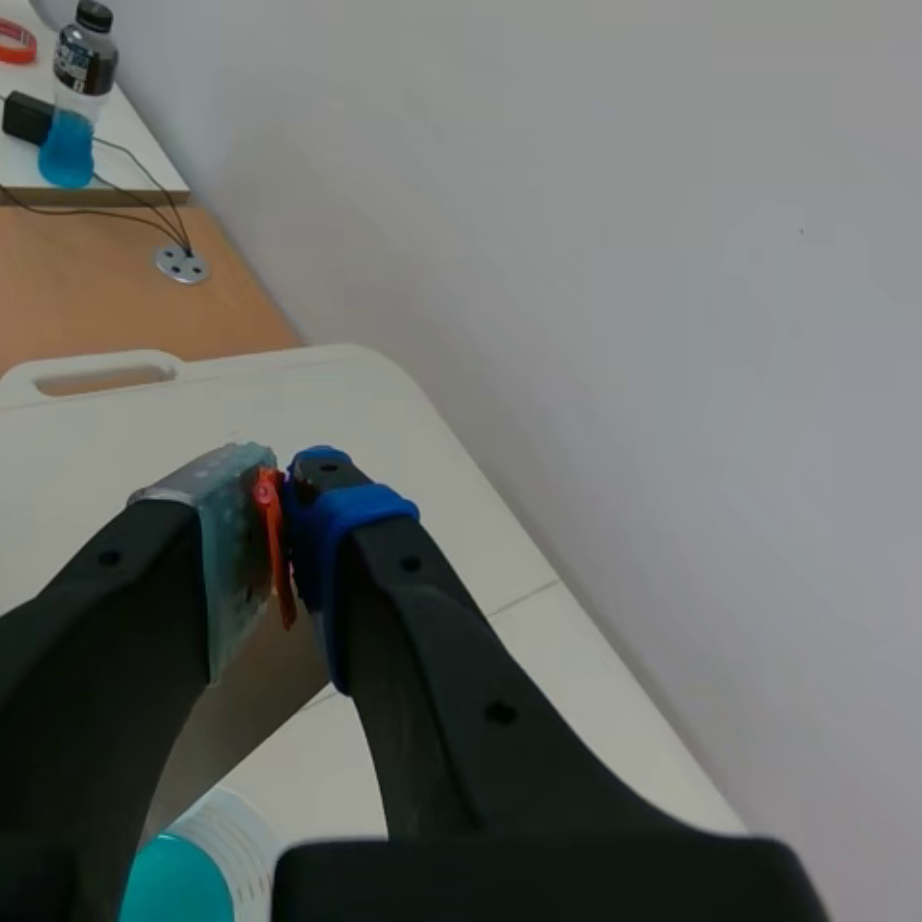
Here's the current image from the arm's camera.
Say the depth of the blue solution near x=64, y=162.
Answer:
939 millimeters
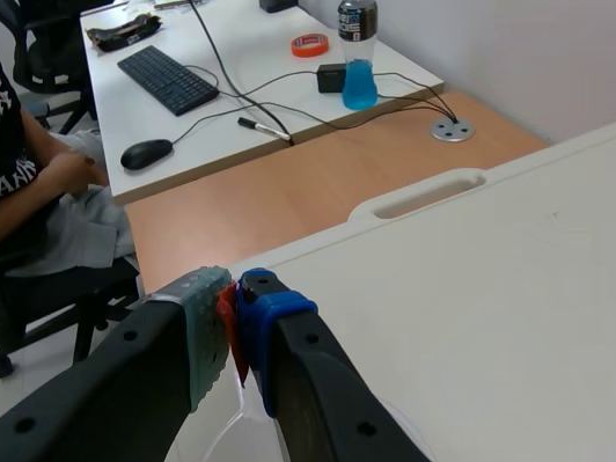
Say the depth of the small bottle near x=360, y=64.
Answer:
829 millimeters
